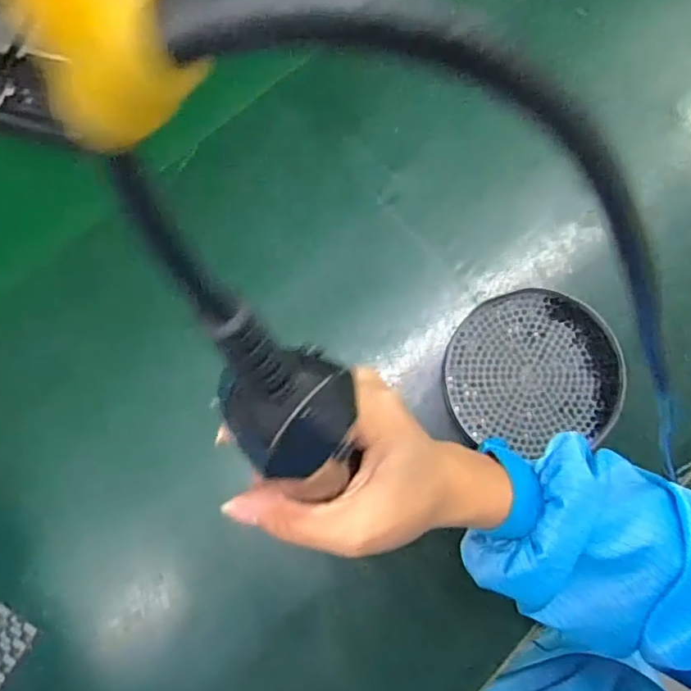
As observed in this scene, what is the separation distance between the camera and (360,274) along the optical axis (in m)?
0.398

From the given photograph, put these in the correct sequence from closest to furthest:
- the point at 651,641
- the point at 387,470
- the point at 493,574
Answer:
1. the point at 387,470
2. the point at 493,574
3. the point at 651,641

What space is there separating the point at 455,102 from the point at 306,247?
14.5 cm

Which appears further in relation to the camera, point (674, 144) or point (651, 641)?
point (674, 144)

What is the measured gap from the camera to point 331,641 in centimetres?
36.1

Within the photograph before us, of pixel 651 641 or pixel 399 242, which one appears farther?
pixel 399 242

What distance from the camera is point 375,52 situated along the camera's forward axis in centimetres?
42.0

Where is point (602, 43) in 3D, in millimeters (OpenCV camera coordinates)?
(191, -224, 422)

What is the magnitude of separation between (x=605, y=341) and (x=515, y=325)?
5.9 cm

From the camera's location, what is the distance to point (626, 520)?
29.2 centimetres

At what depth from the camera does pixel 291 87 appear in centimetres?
41.7

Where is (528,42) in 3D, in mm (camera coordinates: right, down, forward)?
(133, -219, 417)

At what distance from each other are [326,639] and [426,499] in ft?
0.534

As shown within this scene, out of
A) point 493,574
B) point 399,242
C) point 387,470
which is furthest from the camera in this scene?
point 399,242

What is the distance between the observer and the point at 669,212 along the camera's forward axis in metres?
0.381

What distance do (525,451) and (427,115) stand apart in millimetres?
239

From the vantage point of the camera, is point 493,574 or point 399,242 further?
point 399,242

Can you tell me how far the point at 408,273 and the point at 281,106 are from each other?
0.484 ft

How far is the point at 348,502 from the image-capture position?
24.2cm

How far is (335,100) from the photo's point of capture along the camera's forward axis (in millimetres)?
414

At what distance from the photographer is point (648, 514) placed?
0.298m

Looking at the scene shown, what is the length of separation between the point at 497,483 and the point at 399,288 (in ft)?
0.511

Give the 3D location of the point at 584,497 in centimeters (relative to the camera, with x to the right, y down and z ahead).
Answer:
(11.5, 7.3, 26.9)
